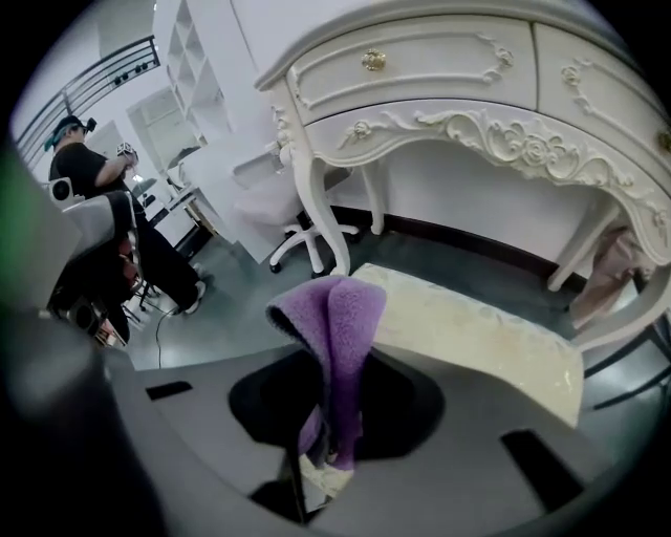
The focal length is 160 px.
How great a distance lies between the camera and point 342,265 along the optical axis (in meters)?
0.66

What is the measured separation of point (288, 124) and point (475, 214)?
0.75m

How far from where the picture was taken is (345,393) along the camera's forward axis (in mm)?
85

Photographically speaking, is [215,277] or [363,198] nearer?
[363,198]

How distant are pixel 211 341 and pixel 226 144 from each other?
1102 mm

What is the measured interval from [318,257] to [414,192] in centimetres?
55.8

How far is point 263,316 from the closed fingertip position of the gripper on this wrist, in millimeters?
788

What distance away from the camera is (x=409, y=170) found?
0.59m

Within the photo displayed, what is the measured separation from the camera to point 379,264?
778 mm

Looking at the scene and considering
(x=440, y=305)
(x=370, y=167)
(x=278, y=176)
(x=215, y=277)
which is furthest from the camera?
(x=215, y=277)

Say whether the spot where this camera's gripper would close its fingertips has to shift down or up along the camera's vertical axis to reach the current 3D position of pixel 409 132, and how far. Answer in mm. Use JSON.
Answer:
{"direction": "up", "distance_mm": 245}

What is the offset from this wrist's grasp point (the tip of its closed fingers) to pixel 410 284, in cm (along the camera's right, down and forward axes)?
(9.1, -2.8, 7.1)

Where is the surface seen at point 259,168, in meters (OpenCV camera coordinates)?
(-0.459, -0.551, 0.770)

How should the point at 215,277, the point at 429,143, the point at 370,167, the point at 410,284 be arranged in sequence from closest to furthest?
the point at 410,284, the point at 429,143, the point at 370,167, the point at 215,277

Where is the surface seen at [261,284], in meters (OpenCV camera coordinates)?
(-0.472, 0.126, 0.895)

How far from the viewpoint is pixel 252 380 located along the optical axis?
0.05 metres

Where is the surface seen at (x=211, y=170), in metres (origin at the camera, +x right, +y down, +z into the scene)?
(-0.651, -0.476, 0.600)

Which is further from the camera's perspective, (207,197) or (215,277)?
(215,277)

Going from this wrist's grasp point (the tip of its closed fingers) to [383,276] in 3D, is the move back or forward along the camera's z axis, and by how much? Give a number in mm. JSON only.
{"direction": "forward", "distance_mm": 89}

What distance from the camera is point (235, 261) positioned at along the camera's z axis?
1.14 m

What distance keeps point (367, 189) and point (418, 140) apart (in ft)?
1.78

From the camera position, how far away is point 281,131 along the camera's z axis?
11.98 inches

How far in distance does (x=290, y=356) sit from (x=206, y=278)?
155.0 cm

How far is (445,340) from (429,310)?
34 mm

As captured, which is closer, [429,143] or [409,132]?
[409,132]

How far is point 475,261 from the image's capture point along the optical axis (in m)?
0.62

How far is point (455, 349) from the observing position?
0.12 metres
